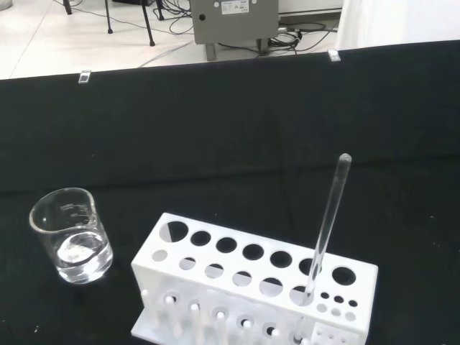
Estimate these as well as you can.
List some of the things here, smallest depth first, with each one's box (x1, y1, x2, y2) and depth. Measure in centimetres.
- white test tube rack: [132, 213, 378, 345]; 41.2 cm
- glass beaker: [29, 188, 113, 284]; 51.8 cm
- gray metal box: [190, 0, 279, 44]; 218.9 cm

